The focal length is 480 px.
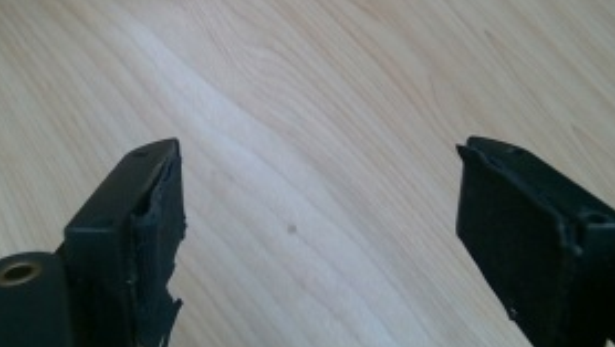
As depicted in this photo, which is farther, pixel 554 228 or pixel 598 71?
pixel 598 71

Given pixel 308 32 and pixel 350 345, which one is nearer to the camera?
pixel 350 345

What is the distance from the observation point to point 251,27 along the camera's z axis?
0.798ft

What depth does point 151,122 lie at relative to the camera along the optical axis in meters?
0.206

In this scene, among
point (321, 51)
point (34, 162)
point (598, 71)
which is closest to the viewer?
point (34, 162)

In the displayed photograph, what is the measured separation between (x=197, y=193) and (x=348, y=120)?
0.277 feet

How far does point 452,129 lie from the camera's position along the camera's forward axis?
0.259 meters

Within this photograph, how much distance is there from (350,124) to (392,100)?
3.1 cm

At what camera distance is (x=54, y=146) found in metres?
0.189

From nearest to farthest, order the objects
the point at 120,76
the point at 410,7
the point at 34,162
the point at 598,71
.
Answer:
1. the point at 34,162
2. the point at 120,76
3. the point at 410,7
4. the point at 598,71

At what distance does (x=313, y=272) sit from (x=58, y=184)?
0.356ft

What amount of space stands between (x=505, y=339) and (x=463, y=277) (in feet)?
0.100

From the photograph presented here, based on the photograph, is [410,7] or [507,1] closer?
[410,7]

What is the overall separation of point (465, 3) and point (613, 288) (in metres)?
0.268

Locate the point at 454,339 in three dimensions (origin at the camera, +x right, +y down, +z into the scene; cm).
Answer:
(6.2, 7.0, 21.4)

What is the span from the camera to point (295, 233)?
0.209 metres

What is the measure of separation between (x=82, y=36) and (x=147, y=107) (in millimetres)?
46

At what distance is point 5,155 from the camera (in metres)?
0.182

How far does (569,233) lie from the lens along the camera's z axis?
72 millimetres

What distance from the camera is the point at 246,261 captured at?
197 millimetres

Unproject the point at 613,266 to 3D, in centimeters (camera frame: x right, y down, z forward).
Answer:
(4.3, 1.3, 7.1)

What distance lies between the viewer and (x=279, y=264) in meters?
0.202

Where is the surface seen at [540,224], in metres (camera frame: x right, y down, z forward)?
(0.036, 0.008, 0.076)
